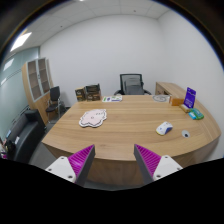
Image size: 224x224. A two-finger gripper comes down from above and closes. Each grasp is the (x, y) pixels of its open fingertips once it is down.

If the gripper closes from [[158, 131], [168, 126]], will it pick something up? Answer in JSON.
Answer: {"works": false, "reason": "too_narrow"}

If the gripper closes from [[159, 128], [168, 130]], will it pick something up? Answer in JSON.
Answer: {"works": false, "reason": "too_narrow"}

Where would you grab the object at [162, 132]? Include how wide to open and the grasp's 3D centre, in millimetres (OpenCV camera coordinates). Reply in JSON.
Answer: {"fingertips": [[158, 125], [169, 132]], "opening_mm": 86, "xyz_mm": [302, 100, 435]}

